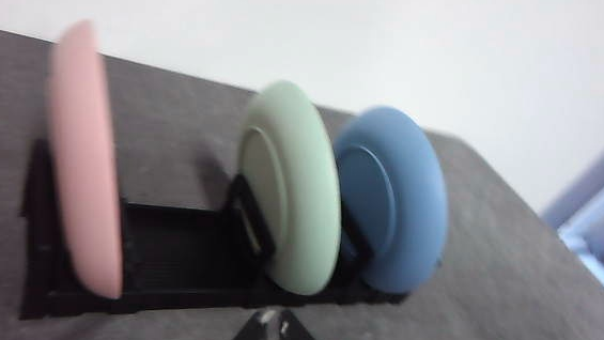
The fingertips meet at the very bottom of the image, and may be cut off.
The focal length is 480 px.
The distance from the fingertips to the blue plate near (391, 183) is 0.344 m.
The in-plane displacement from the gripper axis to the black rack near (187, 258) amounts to 0.084 m to the left and 0.137 m down.
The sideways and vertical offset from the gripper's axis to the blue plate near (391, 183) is 0.108 m to the right and 0.062 m down.
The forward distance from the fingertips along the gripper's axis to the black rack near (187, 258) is 0.319 m.
